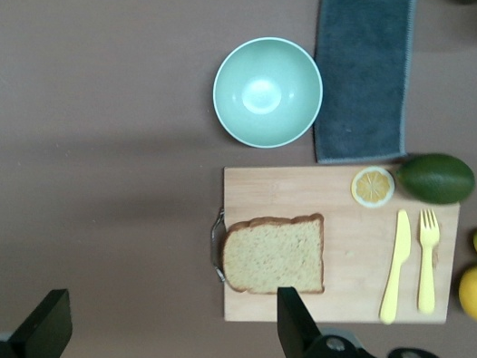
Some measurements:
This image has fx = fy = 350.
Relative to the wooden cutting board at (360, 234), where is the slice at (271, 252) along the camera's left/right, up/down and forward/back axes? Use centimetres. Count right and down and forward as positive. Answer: -12.7, 2.5, -0.1
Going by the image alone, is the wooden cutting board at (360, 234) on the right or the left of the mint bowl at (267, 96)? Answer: right
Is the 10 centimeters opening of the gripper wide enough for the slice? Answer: no
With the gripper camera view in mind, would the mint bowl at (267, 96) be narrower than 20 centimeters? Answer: yes
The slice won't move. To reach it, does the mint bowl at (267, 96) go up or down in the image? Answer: down
